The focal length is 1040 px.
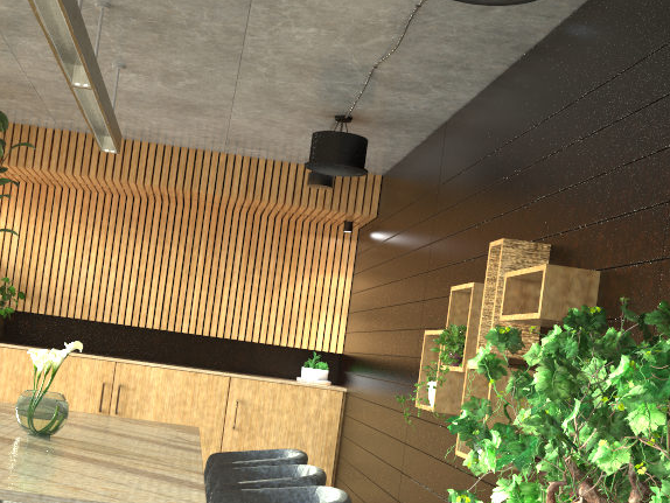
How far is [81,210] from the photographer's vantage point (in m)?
11.6

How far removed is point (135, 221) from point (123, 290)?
0.78m

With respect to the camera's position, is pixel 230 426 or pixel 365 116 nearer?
pixel 365 116

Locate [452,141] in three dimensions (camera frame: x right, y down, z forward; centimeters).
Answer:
(86, -81, 783)

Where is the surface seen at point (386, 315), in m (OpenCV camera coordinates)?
(0.46, 0.58, 9.38)

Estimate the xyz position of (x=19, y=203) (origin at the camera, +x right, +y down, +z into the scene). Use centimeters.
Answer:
(-350, -54, 1132)

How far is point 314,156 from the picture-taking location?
8246 millimetres

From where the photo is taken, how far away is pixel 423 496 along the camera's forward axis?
7.08m

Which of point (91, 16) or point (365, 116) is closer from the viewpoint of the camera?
point (91, 16)

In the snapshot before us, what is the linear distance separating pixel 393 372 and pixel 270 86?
261 centimetres

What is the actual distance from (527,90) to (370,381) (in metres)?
4.23

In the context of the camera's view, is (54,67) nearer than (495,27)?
No

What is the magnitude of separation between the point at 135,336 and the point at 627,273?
8.07m

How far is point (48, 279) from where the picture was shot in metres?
11.3

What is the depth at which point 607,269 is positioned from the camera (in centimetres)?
457

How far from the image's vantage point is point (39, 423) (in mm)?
5453

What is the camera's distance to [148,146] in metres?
10.6

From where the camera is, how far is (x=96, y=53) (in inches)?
244

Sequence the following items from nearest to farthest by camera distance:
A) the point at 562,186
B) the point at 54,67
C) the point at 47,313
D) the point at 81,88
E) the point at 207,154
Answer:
the point at 562,186 → the point at 81,88 → the point at 54,67 → the point at 207,154 → the point at 47,313

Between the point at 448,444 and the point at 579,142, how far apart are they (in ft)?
7.69

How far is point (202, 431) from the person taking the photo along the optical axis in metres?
10.8

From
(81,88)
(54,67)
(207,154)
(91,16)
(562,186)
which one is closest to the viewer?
(562,186)

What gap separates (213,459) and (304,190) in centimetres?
429
